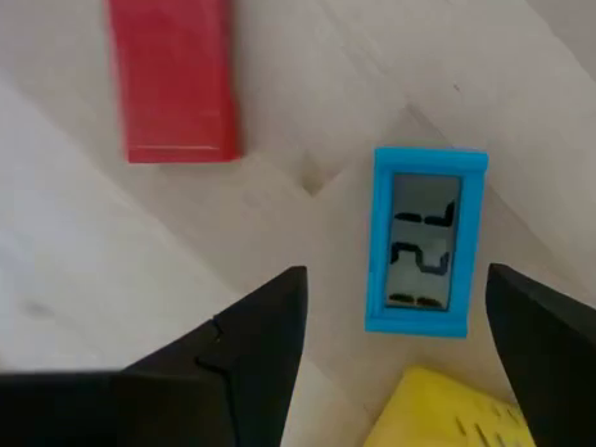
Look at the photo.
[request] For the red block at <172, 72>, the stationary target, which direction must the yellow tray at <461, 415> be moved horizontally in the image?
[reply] left
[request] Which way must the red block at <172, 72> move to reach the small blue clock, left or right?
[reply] right
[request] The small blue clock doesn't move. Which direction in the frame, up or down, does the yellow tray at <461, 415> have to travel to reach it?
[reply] up
